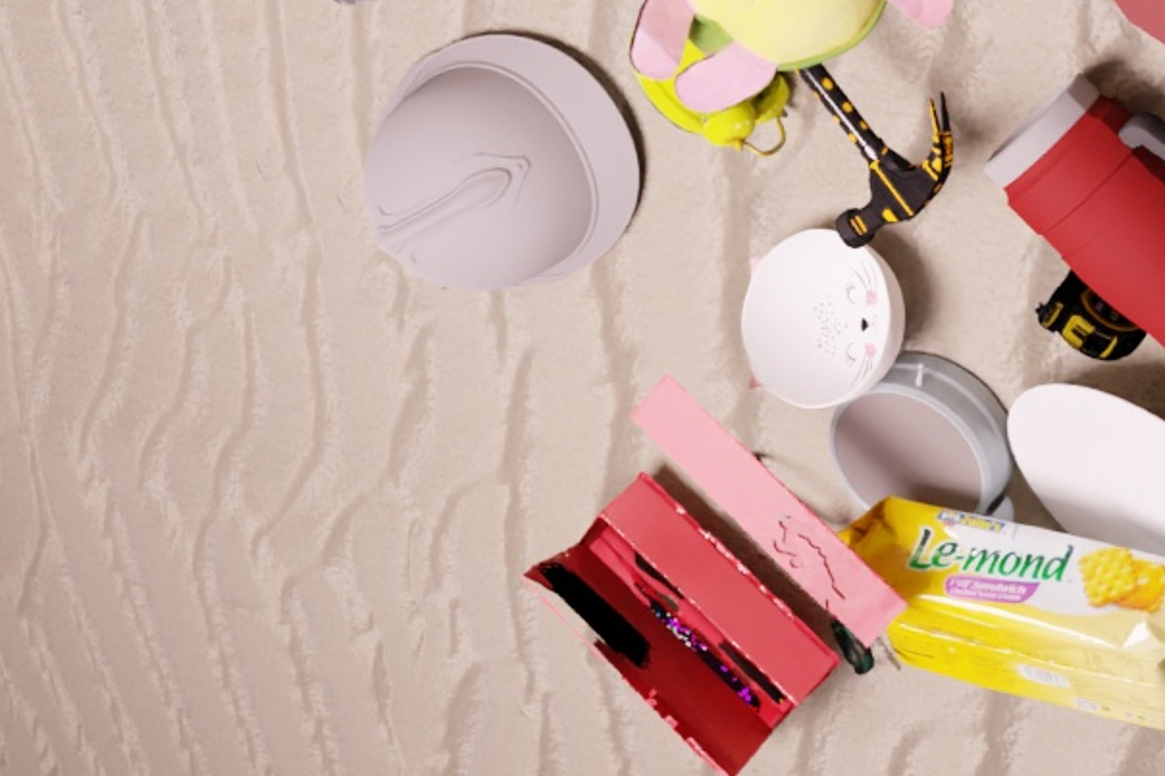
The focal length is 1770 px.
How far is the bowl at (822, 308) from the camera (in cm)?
113.8
